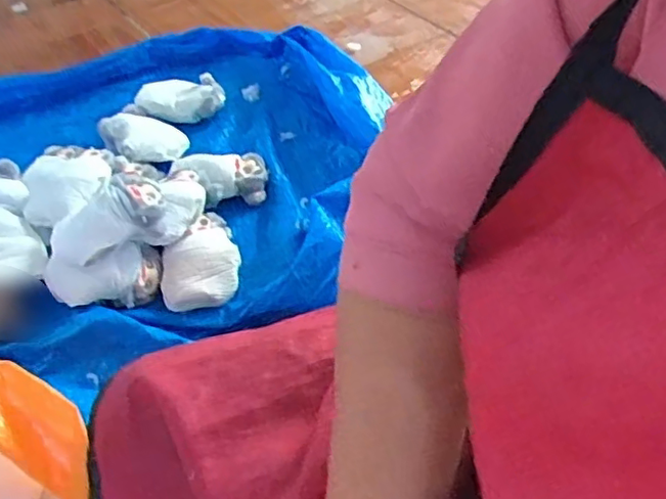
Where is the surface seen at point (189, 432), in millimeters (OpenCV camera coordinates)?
(-96, 123, 427)

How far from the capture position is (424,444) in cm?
29.6

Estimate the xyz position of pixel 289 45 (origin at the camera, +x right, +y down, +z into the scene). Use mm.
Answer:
(-92, -427, 1330)

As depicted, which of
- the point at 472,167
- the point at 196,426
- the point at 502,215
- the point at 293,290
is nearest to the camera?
the point at 502,215

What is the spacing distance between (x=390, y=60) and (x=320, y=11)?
0.786ft

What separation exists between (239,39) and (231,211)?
0.49 metres

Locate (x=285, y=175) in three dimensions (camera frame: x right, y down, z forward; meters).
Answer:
(-0.085, -0.134, 1.148)

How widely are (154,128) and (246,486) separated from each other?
36.24 inches

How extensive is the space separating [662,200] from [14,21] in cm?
152.6

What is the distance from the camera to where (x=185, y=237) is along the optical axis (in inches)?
38.88

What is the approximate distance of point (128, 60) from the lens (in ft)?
4.13

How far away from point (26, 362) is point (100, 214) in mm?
225

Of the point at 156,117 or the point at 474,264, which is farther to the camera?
the point at 156,117

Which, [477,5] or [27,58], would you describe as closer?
[27,58]

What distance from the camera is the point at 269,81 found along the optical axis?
1.33 metres

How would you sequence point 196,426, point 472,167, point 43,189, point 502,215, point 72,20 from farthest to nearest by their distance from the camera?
point 72,20 > point 43,189 > point 196,426 > point 472,167 > point 502,215

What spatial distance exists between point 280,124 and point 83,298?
1.737ft

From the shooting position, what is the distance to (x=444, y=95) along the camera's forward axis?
29.0 centimetres

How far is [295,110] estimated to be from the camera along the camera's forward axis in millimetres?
1299

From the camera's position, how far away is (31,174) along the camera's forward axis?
3.579 ft

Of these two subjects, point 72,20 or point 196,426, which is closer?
point 196,426

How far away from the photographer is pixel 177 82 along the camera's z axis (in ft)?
4.09

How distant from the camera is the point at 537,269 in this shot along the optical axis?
23.1 centimetres
